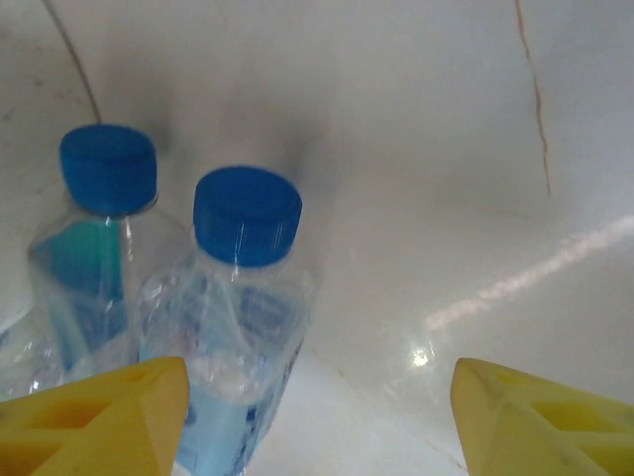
**Question:** Which side edge of the image does the thin crack located at column 538, row 108 manage to be nearer to than the blue-labelled bottle located at column 228, row 309, left or right?
**Answer:** Right.

**Question:** A person stands opposite the camera, facing it. Is 'reach right from the thin crack located at column 538, row 108' the right advice for getting the blue-labelled bottle located at column 228, row 309?
**Answer:** Yes.

